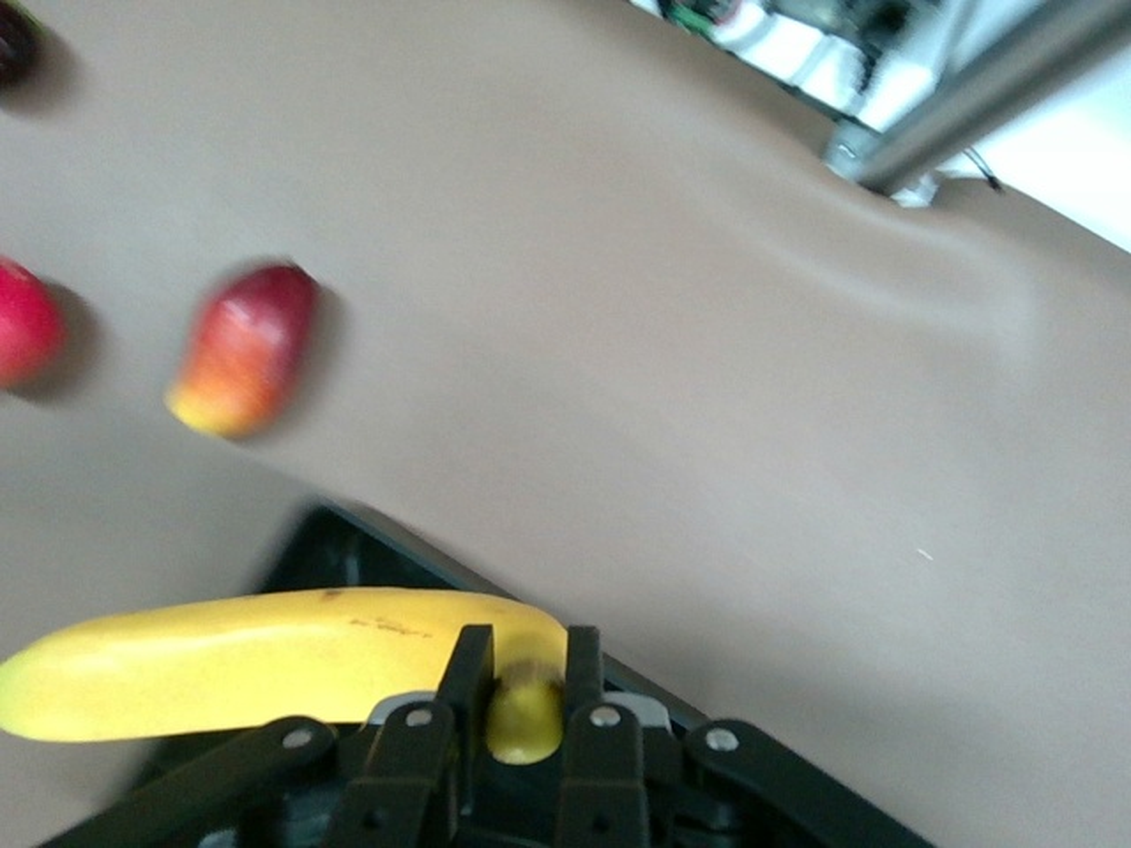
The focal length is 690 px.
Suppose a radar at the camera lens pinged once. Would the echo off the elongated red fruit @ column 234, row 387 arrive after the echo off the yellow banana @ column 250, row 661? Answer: yes
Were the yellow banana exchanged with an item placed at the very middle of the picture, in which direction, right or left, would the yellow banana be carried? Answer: right
